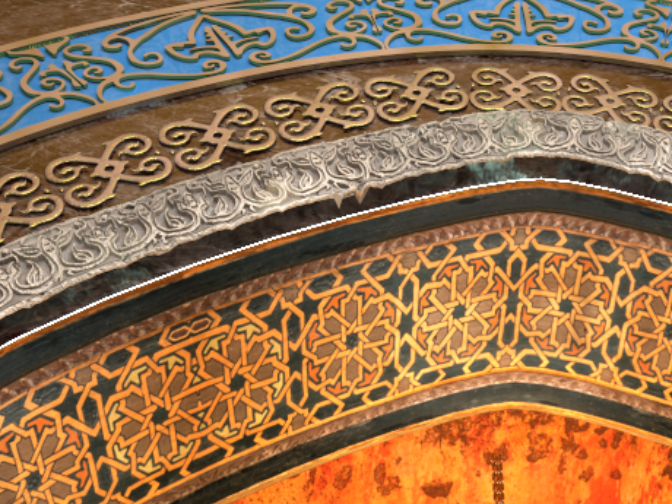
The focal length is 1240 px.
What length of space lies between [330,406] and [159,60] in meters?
1.31

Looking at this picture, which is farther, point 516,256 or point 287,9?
point 287,9

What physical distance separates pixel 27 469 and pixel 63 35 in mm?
1526

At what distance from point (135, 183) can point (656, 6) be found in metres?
2.09

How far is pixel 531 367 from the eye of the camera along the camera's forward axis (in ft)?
15.2

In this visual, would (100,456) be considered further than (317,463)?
No

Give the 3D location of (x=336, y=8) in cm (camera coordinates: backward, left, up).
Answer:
(-472, 0, 89)

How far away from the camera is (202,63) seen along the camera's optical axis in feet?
14.7

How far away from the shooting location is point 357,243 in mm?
3981

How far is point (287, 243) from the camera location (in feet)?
12.7

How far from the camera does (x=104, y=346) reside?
3.76 meters

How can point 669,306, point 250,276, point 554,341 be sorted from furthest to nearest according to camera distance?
1. point 554,341
2. point 669,306
3. point 250,276

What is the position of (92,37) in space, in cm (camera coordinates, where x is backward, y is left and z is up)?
(-460, 80, 73)

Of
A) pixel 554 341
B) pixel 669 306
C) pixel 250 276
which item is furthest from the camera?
pixel 554 341

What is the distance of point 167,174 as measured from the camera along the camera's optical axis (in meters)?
4.03

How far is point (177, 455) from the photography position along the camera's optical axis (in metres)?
4.22

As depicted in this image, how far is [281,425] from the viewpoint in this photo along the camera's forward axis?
173 inches

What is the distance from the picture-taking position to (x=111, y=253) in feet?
12.0

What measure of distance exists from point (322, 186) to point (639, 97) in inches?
49.5

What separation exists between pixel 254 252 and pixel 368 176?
41 cm

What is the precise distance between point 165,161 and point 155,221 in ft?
1.32

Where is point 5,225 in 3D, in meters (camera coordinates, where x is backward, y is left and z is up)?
(-3.87, 0.90, 0.07)

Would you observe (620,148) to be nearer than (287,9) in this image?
Yes
